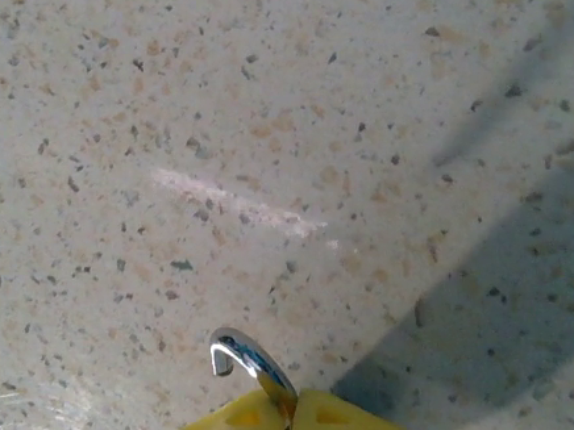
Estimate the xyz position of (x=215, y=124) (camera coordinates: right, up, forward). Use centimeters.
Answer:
(-1.5, 1.9, 10.6)

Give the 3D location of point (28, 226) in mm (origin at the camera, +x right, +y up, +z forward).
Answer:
(-69, -3, 136)

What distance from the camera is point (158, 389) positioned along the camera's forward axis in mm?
136

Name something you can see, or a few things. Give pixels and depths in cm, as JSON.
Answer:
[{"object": "key", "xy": [244, 360], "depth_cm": 9.2}]

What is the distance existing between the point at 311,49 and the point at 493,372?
0.071 metres

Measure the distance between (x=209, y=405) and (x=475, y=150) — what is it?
0.090 m

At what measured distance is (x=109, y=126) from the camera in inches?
4.57

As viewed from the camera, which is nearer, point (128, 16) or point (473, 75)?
point (473, 75)

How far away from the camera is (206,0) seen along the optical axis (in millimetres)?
99

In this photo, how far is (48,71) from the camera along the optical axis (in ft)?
0.386

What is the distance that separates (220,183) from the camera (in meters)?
0.110

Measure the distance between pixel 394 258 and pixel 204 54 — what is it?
0.055m

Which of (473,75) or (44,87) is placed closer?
(473,75)

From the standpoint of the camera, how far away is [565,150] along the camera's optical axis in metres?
0.084

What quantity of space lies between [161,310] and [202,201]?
33 mm

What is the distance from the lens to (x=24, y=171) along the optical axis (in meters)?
0.130

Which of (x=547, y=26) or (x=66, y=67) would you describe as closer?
(x=547, y=26)

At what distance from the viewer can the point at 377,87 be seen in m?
0.092
